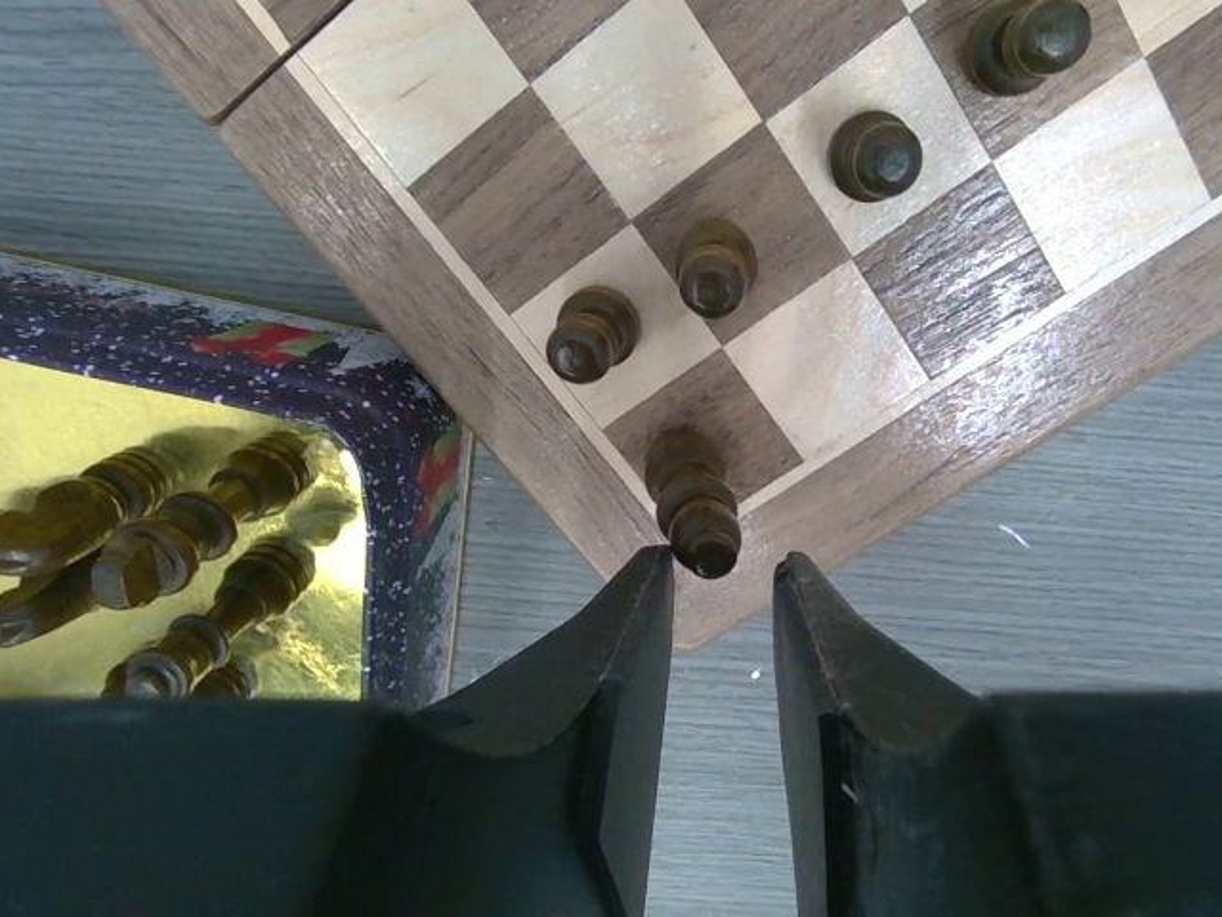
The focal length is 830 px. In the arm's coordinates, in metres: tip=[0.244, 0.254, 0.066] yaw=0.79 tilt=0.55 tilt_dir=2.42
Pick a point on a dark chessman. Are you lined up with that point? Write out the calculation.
Dark chessman: pixel (695, 501)
Where the gripper would land: (717, 568)
Gap right in the image ~ -0.004 m
Gap up in the image ~ 0.010 m
Image right, in the arm's axes = (cos(yaw), sin(yaw)) = (cos(0.79), sin(0.79)) = (0.704, 0.710)
Image up, in the arm's axes = (-sin(yaw), cos(yaw)) = (-0.710, 0.704)
Move = gap right * image right + gap up * image up = -0.004 * (0.704, 0.710) + 0.010 * (-0.710, 0.704) = (-0.010, 0.004) m
Goal = tip + move = (0.244, 0.254) + (-0.010, 0.004) = (0.234, 0.258) m
Length of the move = sqrt((-0.010)**2 + 0.004**2) = 0.011 m
Lined up (within 0.02 m)? 0.011 < 0.02, so yes
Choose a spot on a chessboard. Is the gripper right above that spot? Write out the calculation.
Chessboard: pixel (1158, 297)
Where the gripper would land: (717, 568)
Gap right in the image ~ 0.086 m
Gap up in the image ~ 0.046 m
Image right, in the arm's axes = (cos(yaw), sin(yaw)) = (cos(0.79), sin(0.79)) = (0.704, 0.710)
Image up, in the arm's axes = (-sin(yaw), cos(yaw)) = (-0.710, 0.704)
Move = gap right * image right + gap up * image up = 0.086 * (0.704, 0.710) + 0.046 * (-0.710, 0.704) = (0.028, 0.093) m
Goal = tip + move = (0.244, 0.254) + (0.028, 0.093) = (0.272, 0.347) m
Length of the move = sqrt(0.028**2 + 0.093**2) = 0.097 m
Lined up (within 0.02 m)? 0.097 >= 0.02, so no
